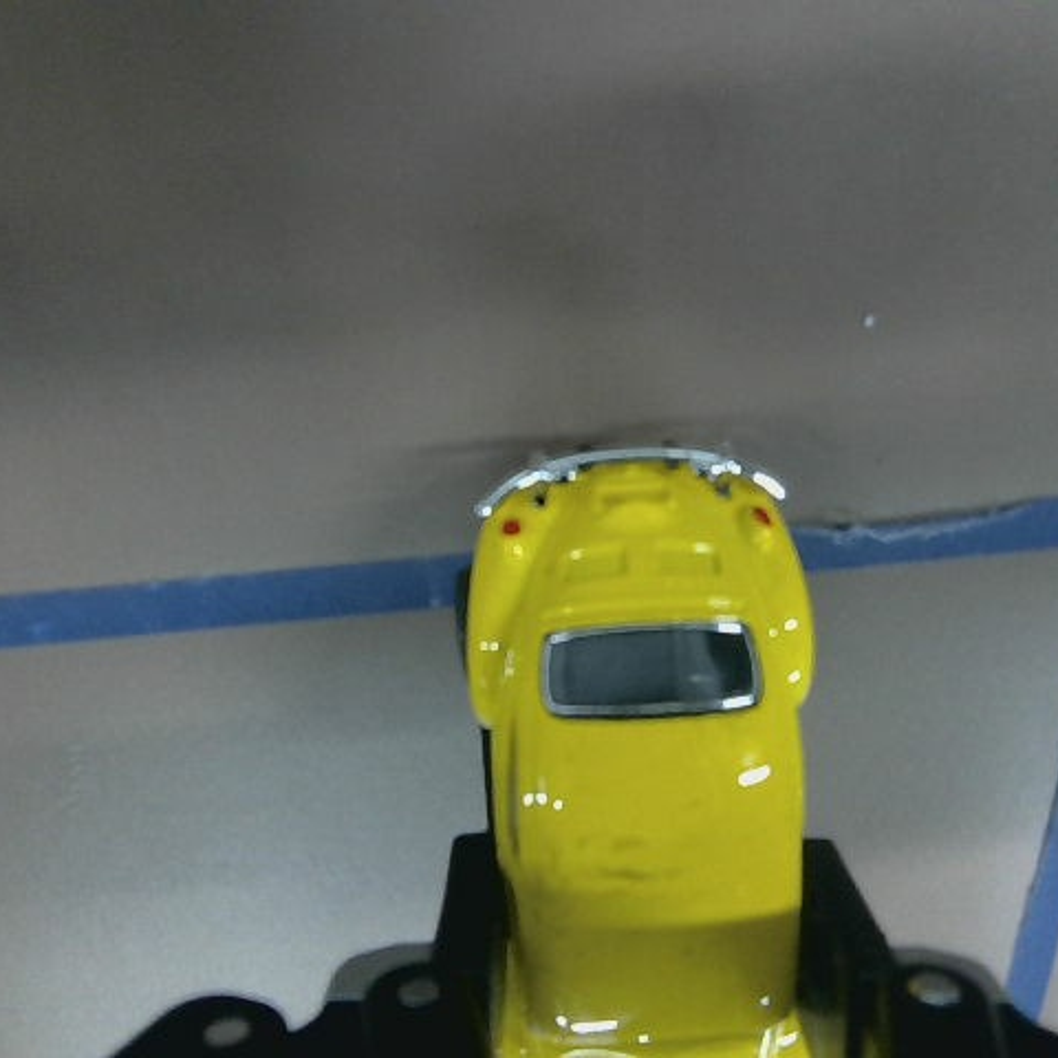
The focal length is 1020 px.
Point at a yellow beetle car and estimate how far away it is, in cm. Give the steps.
Pixel: (640, 633)
Opposite edges: (489, 753), (799, 750)
Span in pixels = sqrt((799 - 489)^2 + (753 - 750)^2) = 310 px
Real span ≈ 4.0 cm
Distance from the camera = focal length * real span / span in pixels = 1020 * 4.0 / 310 = 13.2 cm
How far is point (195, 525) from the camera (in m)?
0.163
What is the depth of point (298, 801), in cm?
19.2
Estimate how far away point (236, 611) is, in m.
0.172
